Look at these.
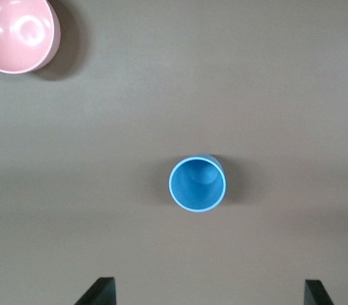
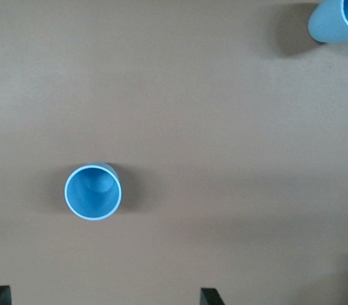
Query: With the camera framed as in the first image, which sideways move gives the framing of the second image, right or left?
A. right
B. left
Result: A
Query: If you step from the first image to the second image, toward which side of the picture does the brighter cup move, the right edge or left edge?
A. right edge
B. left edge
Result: B
